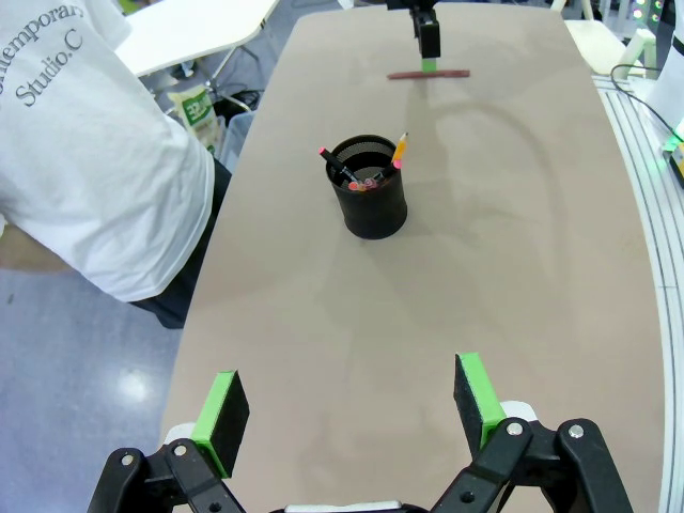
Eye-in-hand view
The camera's distance to the yellow-orange pencil at 400,149 comes out to thirty-eight centimetres.
In the real scene, point 202,226 and the yellow-orange pencil at 400,149 are separated by forty-four centimetres, point to point.
Point 586,44 appears at a camera distance of eighty-six centimetres.
Point 586,44 lies at a distance from point 457,253 of about ninety-six centimetres.
The image puts point 270,375 at a depth of forty-three centimetres.
Between point 270,375 and point 425,406, the distance is eighteen centimetres.
Between point 202,226 and point 273,274, the more distant from the lens is point 202,226.
Point 425,406 has a depth from the camera of thirty-eight centimetres.
